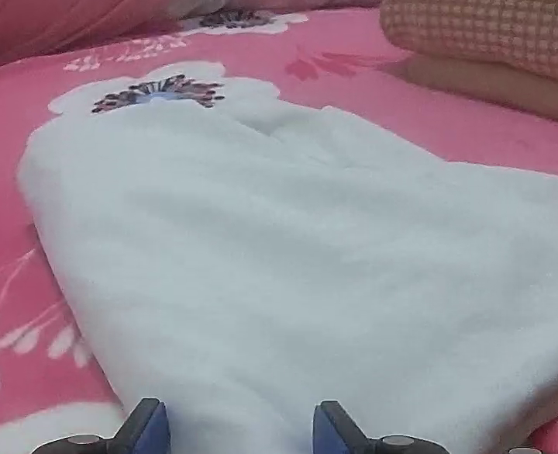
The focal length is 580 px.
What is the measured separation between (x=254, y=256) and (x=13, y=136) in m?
0.367

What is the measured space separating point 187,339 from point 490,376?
90 millimetres

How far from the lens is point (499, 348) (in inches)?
6.40

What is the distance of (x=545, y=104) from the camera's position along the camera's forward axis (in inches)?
19.18

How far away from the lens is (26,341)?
0.739 ft

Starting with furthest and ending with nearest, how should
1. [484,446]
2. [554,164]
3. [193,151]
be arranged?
[554,164] > [193,151] > [484,446]

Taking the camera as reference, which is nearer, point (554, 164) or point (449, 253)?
point (449, 253)

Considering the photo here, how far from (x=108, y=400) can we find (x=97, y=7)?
2.220 ft

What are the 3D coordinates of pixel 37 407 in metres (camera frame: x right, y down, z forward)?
(-0.087, 0.064, 0.190)

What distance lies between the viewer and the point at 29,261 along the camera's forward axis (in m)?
0.289

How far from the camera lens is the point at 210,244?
0.212m

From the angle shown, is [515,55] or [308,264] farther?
[515,55]

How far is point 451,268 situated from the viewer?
19.2 centimetres

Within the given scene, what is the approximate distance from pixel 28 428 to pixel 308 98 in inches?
16.15

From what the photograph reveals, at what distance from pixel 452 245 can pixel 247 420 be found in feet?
0.335

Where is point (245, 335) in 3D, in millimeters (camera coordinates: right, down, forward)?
(-10, 33, 174)

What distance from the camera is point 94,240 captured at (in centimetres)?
21.8

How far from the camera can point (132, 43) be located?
0.760 m

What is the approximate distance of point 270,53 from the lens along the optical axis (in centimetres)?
68.7

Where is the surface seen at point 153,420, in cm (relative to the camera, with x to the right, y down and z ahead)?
(-2.8, 4.3, 12.4)

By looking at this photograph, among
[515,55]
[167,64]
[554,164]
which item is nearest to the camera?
[554,164]

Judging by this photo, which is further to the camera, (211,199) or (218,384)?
(211,199)

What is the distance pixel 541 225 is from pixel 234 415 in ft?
0.455
